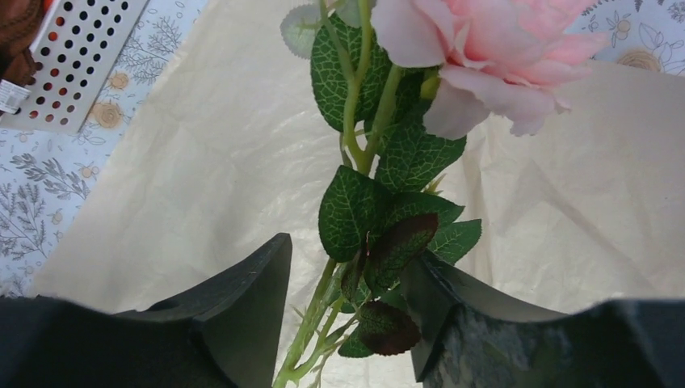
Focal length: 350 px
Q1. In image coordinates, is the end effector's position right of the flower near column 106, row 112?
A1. yes

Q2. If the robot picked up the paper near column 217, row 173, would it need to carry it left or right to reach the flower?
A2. left

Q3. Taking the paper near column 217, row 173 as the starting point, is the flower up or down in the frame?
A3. up

